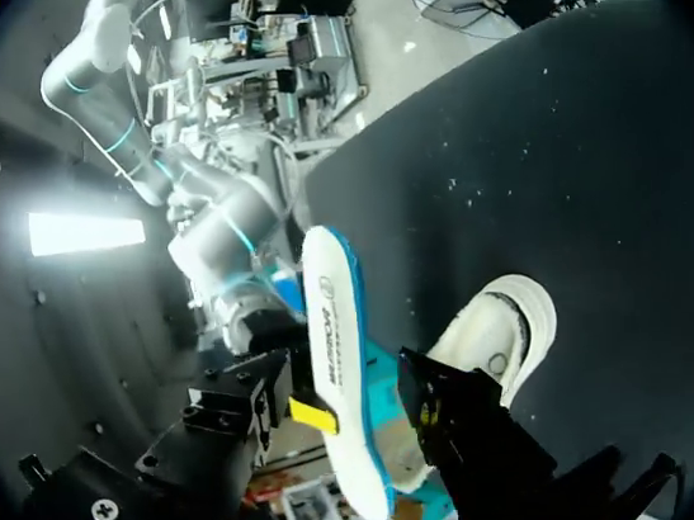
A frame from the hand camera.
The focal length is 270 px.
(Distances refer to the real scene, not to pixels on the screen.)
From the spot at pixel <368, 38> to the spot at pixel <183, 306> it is five hundred sixty-four centimetres.
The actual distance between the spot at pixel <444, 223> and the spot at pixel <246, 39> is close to two hundred thirty-seven centimetres.
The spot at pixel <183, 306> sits four hundred eighty-nine centimetres from the camera.
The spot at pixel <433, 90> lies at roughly twenty-two centimetres from the camera.
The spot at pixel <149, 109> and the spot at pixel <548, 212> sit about two hundred nineteen centimetres from each other.
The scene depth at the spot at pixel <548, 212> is fifteen centimetres.
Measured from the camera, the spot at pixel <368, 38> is one hundred thirty-three centimetres away.
